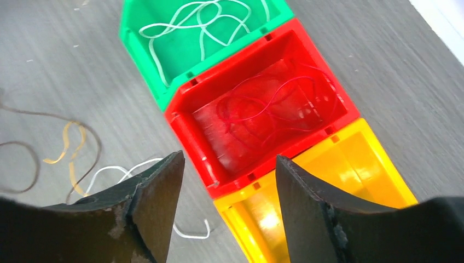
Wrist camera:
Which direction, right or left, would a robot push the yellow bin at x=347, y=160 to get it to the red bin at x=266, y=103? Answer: left
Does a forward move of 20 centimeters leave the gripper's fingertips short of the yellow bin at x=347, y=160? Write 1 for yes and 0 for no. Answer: 0
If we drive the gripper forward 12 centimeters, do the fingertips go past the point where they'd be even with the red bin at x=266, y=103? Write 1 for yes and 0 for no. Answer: 0
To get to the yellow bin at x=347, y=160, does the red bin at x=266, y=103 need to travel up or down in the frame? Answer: down
